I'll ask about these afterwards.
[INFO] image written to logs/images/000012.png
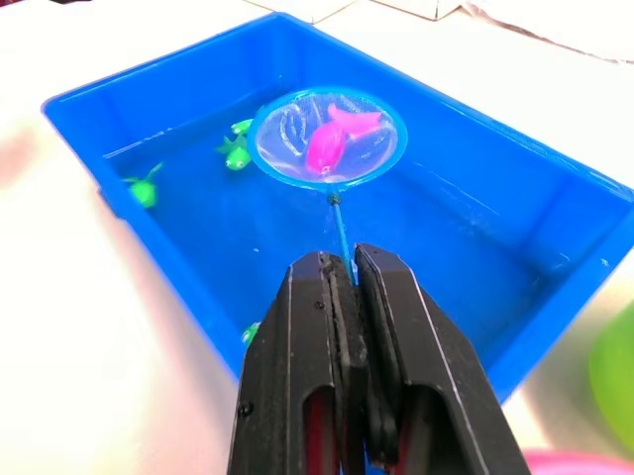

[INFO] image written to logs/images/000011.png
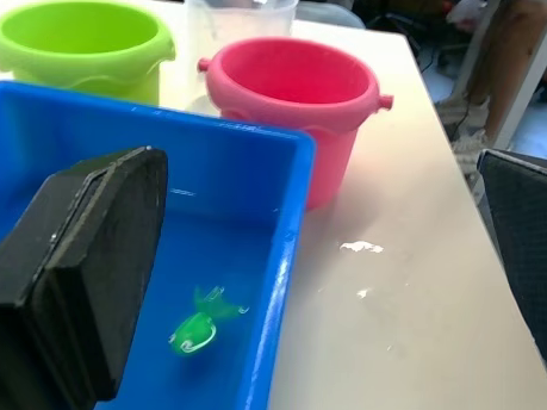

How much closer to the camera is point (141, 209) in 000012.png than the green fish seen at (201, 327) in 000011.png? 38 millimeters
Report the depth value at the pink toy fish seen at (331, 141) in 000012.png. Approximately 182 millimeters
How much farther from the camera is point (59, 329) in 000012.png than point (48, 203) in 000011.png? 174 millimeters
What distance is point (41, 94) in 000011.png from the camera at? Approximately 279 millimeters
